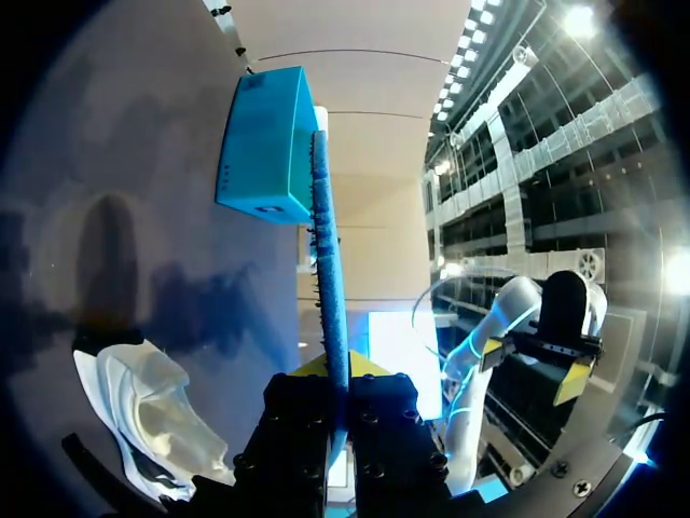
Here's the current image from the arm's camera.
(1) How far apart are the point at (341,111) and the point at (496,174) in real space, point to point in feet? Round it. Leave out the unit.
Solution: 14
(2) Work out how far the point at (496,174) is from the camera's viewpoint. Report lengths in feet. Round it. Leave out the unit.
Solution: 14
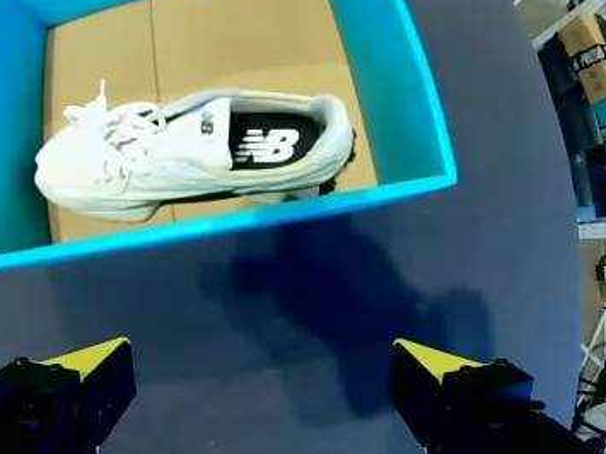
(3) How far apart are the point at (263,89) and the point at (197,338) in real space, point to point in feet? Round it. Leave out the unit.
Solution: 1
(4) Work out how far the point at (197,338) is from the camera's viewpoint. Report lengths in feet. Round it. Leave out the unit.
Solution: 1
